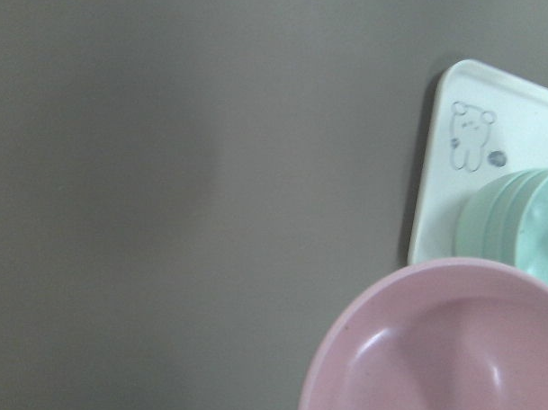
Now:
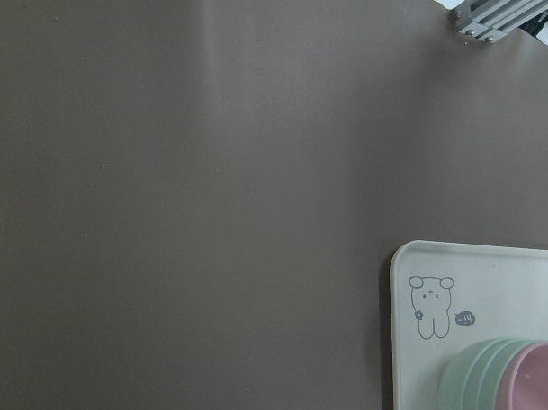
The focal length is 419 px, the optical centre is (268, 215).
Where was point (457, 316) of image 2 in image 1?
[491, 154]
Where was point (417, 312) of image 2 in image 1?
[453, 139]
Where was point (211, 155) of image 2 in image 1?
out of view
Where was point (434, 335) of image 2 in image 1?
[464, 167]
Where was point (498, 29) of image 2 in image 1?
out of view
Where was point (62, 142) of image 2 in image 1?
out of view
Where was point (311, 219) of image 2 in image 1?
[366, 11]
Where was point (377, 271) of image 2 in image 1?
[423, 87]
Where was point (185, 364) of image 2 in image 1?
[218, 133]
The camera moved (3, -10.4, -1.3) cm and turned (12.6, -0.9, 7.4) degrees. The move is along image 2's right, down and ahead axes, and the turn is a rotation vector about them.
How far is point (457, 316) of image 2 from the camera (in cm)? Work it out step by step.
Same point in image 1: (491, 154)
Lens distortion: small
Corrected for the turn = (491, 154) rotated by (-12.6, 0.9, -7.4) degrees = (492, 218)
Shift in y = 218 − 316 = -98 px
Pixels from centre = 218 − 215 = 3 px
Depth = (focal length × move down − pixels from centre × move ahead) ÷ shift = (419 × (-10.4) − 3 × (-1.3)) ÷ (-98) = (-4357.6 − (-3.9)) ÷ (-98) = -4353.7 ÷ (-98) = 44.4 cm
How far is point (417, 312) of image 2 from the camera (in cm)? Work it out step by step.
Same point in image 1: (453, 139)
Lens distortion: small
Corrected for the turn = (453, 139) rotated by (-12.6, 0.9, -7.4) degrees = (452, 208)
Shift in y = 208 − 312 = -104 px
Pixels from centre = 208 − 215 = -7 px
Depth = (focal length × move down − pixels from centre × move ahead) ÷ shift = (419 × (-10.4) − (-7) × (-1.3)) ÷ (-104) = (-4357.6 − 9.1) ÷ (-104) = -4366.7 ÷ (-104) = 42.0 cm
